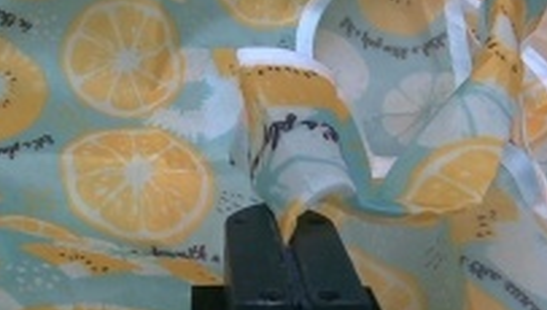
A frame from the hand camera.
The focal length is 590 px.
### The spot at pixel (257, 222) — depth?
0.114 meters

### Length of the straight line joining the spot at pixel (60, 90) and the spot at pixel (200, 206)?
0.072 meters

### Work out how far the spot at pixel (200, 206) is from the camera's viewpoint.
0.207 meters

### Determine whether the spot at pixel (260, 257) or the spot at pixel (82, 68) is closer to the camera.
The spot at pixel (260, 257)

